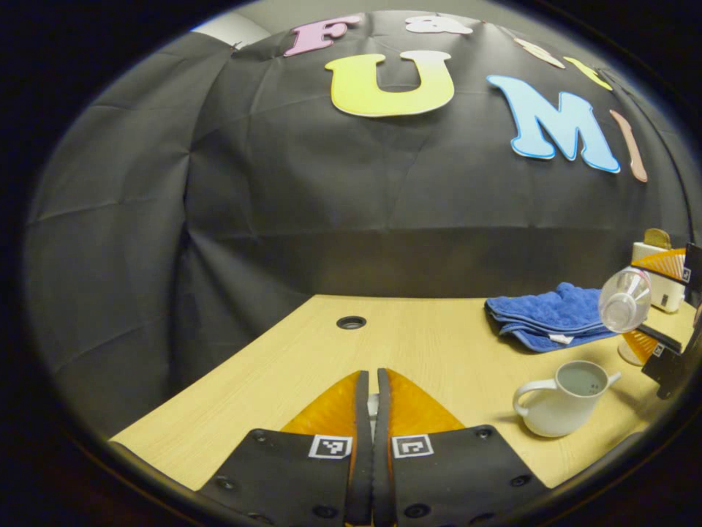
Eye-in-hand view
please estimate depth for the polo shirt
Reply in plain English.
I don't see a polo shirt.
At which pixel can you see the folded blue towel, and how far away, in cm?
<546, 318>, 29.5 cm
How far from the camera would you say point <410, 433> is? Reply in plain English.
6.7 cm.
